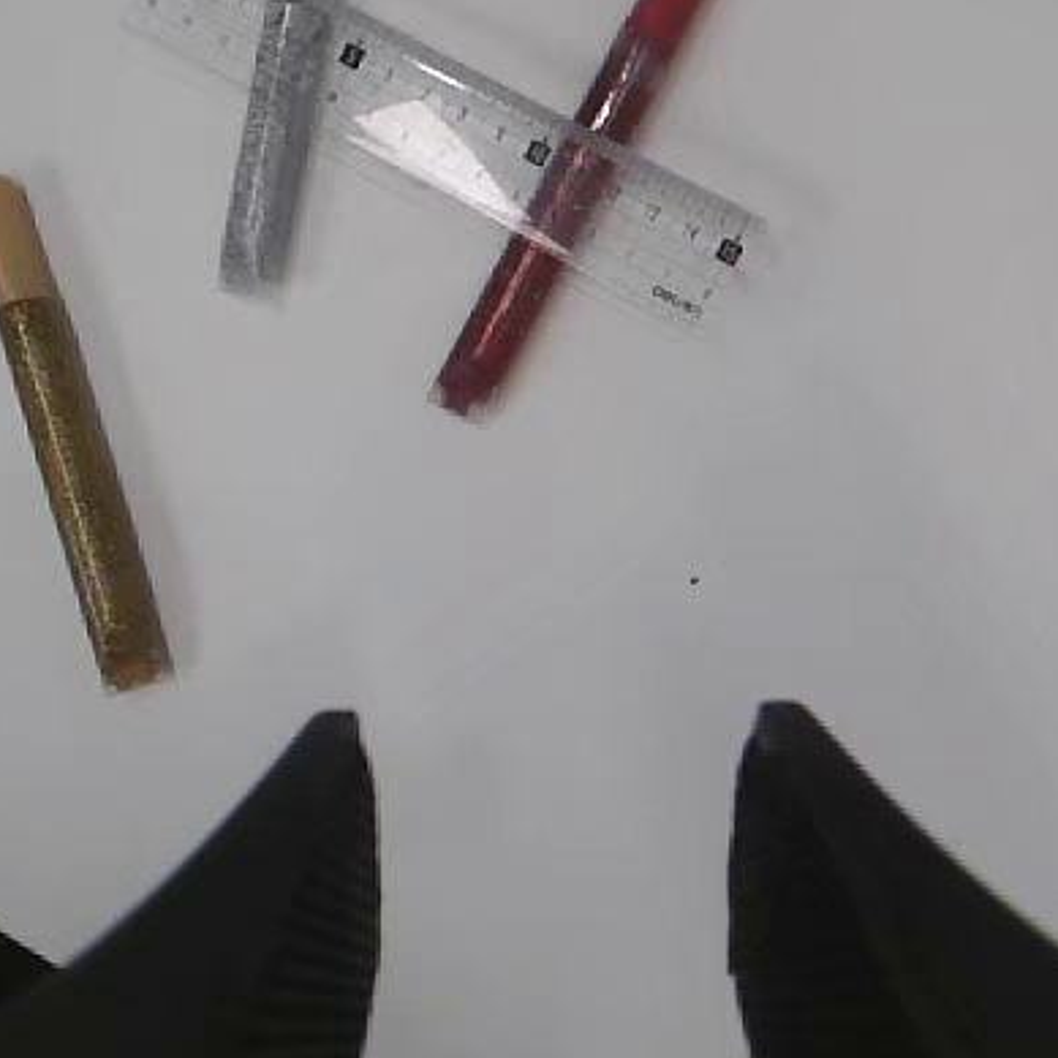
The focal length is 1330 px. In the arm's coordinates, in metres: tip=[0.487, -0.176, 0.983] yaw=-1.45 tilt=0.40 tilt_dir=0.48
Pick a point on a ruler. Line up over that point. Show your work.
Ruler: pixel (664, 246)
Where the gripper would land: (652, 526)
Error right in the image ≈ 0.004 m
Error up in the image ≈ 0.065 m
Image right, in the arm's axes = (cos(yaw), sin(yaw)) = (cos(-1.45), sin(-1.45)) = (0.121, -0.993)
Image up, in the arm's axes = (-sin(yaw), cos(yaw)) = (0.993, 0.121)
Move = error right × image right + error up × image up = 0.004 × (0.121, -0.993) + 0.065 × (0.993, 0.121) = (0.065, 0.004) m
Goal = tip + move = (0.487, -0.176) + (0.065, 0.004) = (0.552, -0.172) m
Distance to move = √(0.065² + 0.004²) = 0.065 m
Lined up to begin with (within 0.02 m)? 0.065 ≥ 0.02, so no
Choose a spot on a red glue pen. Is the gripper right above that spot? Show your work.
Red glue pen: pixel (526, 278)
Where the gripper would land: (652, 526)
Error right in the image ≈ -0.028 m
Error up in the image ≈ 0.059 m
Image right, in the arm's axes = (cos(yaw), sin(yaw)) = (cos(-1.45), sin(-1.45)) = (0.121, -0.993)
Image up, in the arm's axes = (-sin(yaw), cos(yaw)) = (0.993, 0.121)
Move = error right × image right + error up × image up = -0.028 × (0.121, -0.993) + 0.059 × (0.993, 0.121) = (0.055, 0.035) m
Goal = tip + move = (0.487, -0.176) + (0.055, 0.035) = (0.542, -0.141) m
Distance to move = √(0.055² + 0.035²) = 0.065 m
Lined up (within 0.02 m)? 0.065 ≥ 0.02, so no
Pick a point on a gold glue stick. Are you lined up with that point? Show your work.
Gold glue stick: pixel (42, 346)
Where the gripper would land: (652, 526)
Error right in the image ≈ -0.147 m
Error up in the image ≈ 0.044 m
Image right, in the arm's axes = (cos(yaw), sin(yaw)) = (cos(-1.45), sin(-1.45)) = (0.121, -0.993)
Image up, in the arm's axes = (-sin(yaw), cos(yaw)) = (0.993, 0.121)
Move = error right × image right + error up × image up = -0.147 × (0.121, -0.993) + 0.044 × (0.993, 0.121) = (0.026, 0.151) m
Goal = tip + move = (0.487, -0.176) + (0.026, 0.151) = (0.513, -0.025) m
Distance to move = √(0.026² + 0.151²) = 0.153 m
Lined up (within 0.02 m)? 0.153 ≥ 0.02, so no
